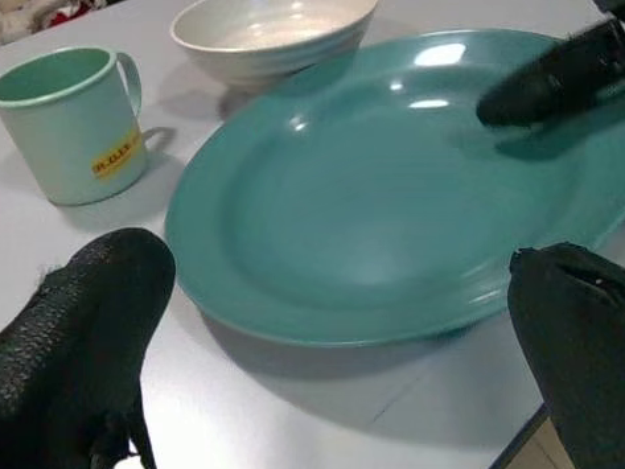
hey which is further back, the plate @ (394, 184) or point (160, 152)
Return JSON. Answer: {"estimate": "point (160, 152)"}
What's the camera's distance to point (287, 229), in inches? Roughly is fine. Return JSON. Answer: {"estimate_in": 11}
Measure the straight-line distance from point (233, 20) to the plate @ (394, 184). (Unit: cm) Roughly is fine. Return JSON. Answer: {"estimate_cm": 25}
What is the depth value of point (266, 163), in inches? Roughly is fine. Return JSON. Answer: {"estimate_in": 13}
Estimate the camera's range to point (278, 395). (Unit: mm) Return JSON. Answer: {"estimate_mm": 217}
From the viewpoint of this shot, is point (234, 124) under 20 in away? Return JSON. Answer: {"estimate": true}
